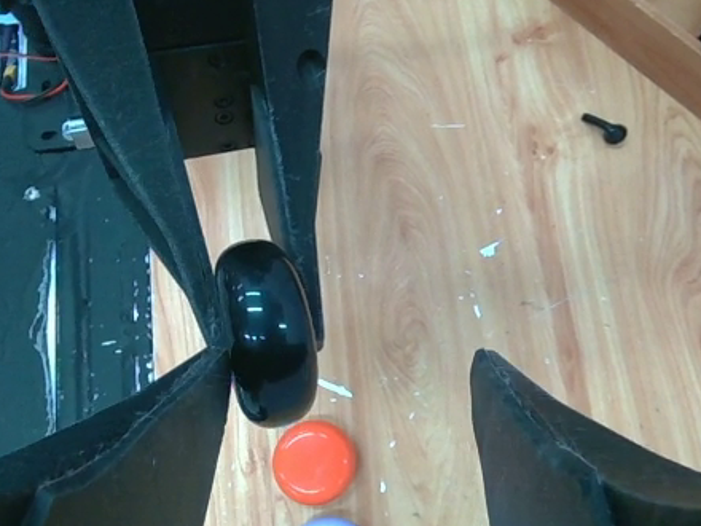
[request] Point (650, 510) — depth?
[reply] 2.1 inches.
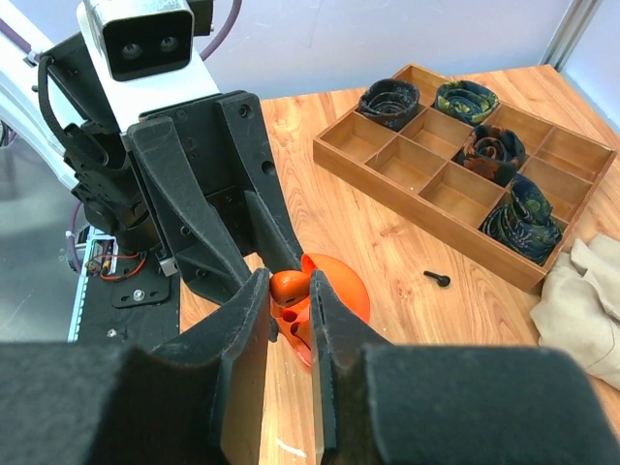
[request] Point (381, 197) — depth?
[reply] 21.0 inches.
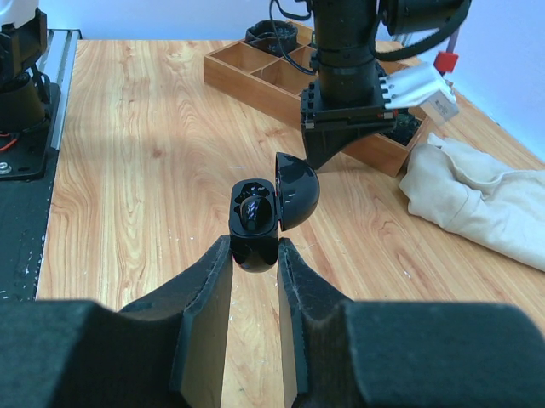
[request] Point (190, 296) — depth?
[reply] 3.2 inches.
